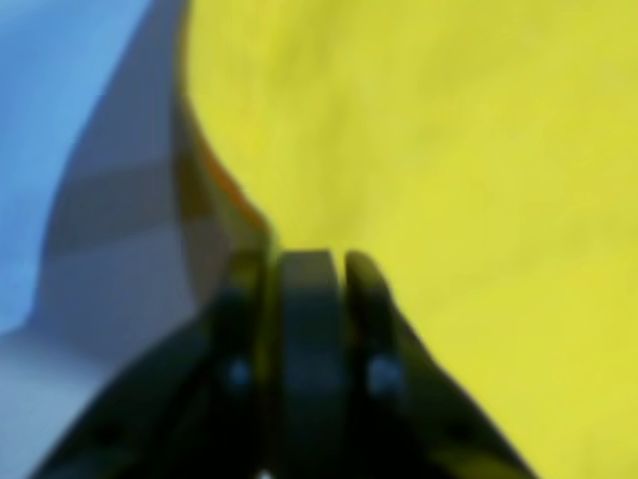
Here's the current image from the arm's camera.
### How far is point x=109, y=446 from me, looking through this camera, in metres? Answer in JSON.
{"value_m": 0.080}

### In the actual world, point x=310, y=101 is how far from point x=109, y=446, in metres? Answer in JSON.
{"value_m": 0.124}

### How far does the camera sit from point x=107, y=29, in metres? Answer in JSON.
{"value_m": 0.175}

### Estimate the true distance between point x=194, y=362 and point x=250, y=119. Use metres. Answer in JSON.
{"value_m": 0.100}

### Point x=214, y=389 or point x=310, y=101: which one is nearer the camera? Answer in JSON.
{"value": "point x=214, y=389"}

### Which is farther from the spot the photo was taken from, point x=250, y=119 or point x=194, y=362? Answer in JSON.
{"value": "point x=250, y=119"}

